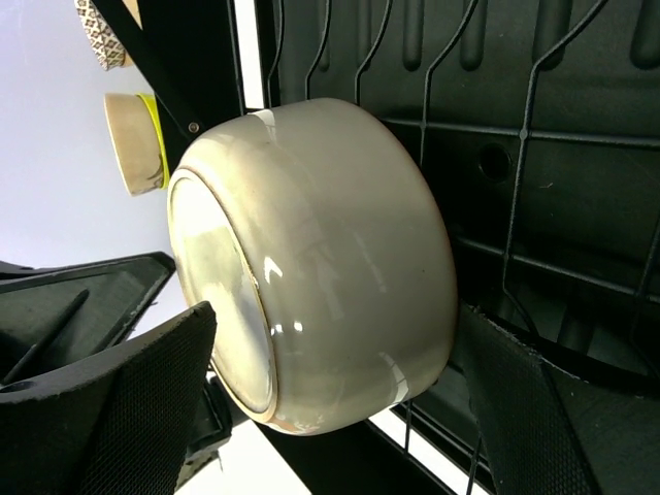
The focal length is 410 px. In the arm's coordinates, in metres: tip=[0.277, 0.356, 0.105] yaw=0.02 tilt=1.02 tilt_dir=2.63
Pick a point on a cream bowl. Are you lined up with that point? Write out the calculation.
Cream bowl: at (307, 232)
Spot straight below the gripper: (455, 257)
Offset right in the picture ≈ 0.012 m, ignoring height (the point only appears left of the landing spot because of the viewpoint)
Offset up in the picture ≈ 0.036 m
Picture right, in the arm's axes = (cos(yaw), sin(yaw)) = (cos(0.02), sin(0.02)) = (1.000, 0.020)
Picture up, in the arm's axes = (-sin(yaw), cos(yaw)) = (-0.020, 1.000)
Move = offset right × picture right + offset up × picture up = 0.012 × (1.000, 0.020) + 0.036 × (-0.020, 1.000) = (0.011, 0.036) m
Target = tip + move = (0.277, 0.356) + (0.011, 0.036) = (0.288, 0.392) m
Length of the move = √(0.011² + 0.036²) = 0.038 m
Lined up (within 0.02 m)? 0.038 ≥ 0.02, so no
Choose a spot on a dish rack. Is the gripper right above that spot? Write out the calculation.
Dish rack: at (523, 107)
Spot straight below the gripper: (455, 257)
Offset right in the picture ≈ 0.021 m
Offset up in the picture ≈ 0.067 m
Picture right, in the arm's axes = (cos(yaw), sin(yaw)) = (cos(0.02), sin(0.02)) = (1.000, 0.020)
Picture up, in the arm's axes = (-sin(yaw), cos(yaw)) = (-0.020, 1.000)
Move = offset right × picture right + offset up × picture up = 0.021 × (1.000, 0.020) + 0.067 × (-0.020, 1.000) = (0.020, 0.067) m
Target = tip + move = (0.277, 0.356) + (0.020, 0.067) = (0.297, 0.423) m
Length of the move = √(0.020² + 0.067²) = 0.070 m
Lined up (within 0.02 m)? 0.070 ≥ 0.02, so no
